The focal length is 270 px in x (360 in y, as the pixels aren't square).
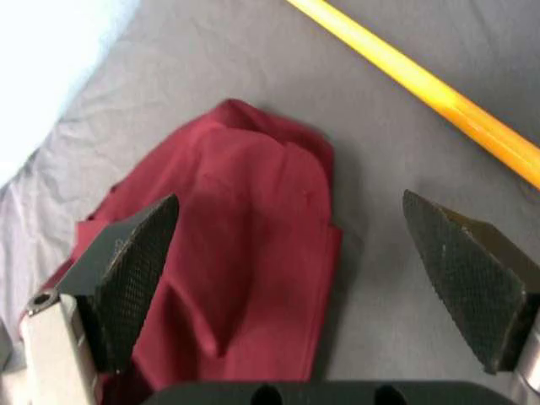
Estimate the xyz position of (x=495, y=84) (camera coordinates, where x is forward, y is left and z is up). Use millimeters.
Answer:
(135, -115, 45)

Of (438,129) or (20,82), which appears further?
(20,82)

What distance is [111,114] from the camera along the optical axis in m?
0.325

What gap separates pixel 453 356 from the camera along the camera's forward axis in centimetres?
12.9

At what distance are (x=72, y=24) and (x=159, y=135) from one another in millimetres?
271

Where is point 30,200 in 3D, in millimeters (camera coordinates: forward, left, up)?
(413, 364, 3)

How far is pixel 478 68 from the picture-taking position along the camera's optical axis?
14.0 centimetres

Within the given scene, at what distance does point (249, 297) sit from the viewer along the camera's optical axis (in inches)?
6.33

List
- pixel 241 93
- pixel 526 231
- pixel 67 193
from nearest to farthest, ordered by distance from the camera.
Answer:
pixel 526 231, pixel 241 93, pixel 67 193

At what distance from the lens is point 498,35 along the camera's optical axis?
13.9 centimetres

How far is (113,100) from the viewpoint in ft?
1.072

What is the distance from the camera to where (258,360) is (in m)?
0.153

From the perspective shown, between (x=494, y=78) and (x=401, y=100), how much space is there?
0.043 m

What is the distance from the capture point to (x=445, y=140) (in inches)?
5.65

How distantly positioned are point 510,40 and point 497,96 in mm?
24

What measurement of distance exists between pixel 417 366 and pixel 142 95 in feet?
1.016

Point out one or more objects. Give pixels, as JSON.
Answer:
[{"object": "garment", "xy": [228, 253]}]

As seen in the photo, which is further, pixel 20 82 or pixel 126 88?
pixel 20 82
